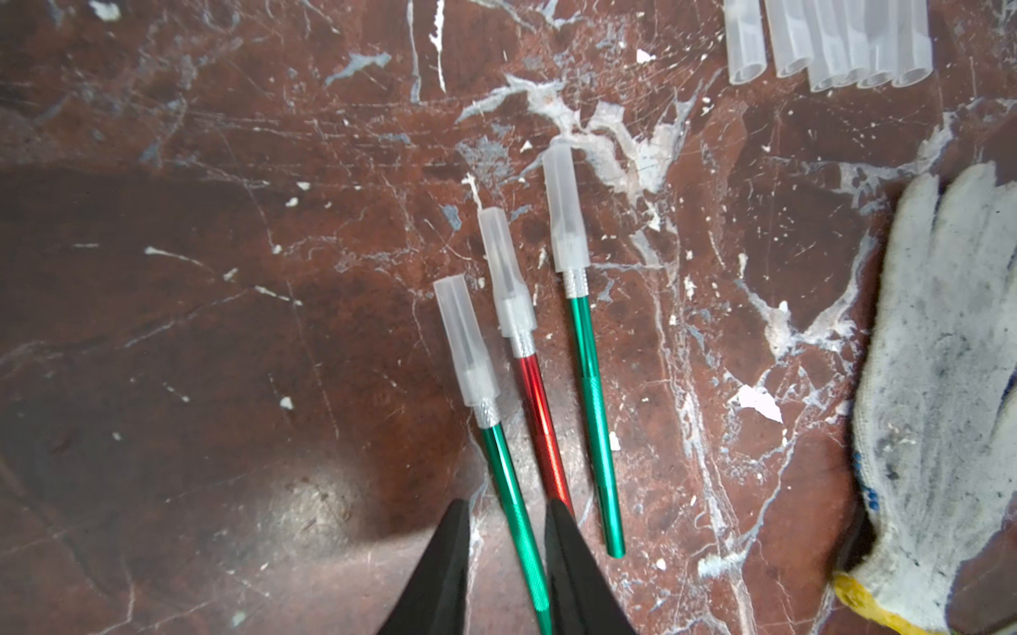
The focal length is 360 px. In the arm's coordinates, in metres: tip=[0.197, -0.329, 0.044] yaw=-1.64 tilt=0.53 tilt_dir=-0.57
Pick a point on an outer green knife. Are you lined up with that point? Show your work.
Outer green knife: pixel (498, 456)
Spot straight below the gripper: (480, 465)
Gap right in the image ≈ 0.005 m
Gap up in the image ≈ 0.005 m
Image right, in the arm's axes = (cos(yaw), sin(yaw)) = (cos(-1.64), sin(-1.64)) = (-0.069, -0.998)
Image up, in the arm's axes = (-sin(yaw), cos(yaw)) = (0.998, -0.069)
Move = gap right × image right + gap up × image up = 0.005 × (-0.069, -0.998) + 0.005 × (0.998, -0.069) = (0.005, -0.005) m
New position = tip + move = (0.197, -0.329) + (0.005, -0.005) = (0.202, -0.334) m
Distance to move = √(0.005² + (-0.005)²) = 0.007 m
Lined up (within 0.02 m)? 0.007 < 0.02, so yes
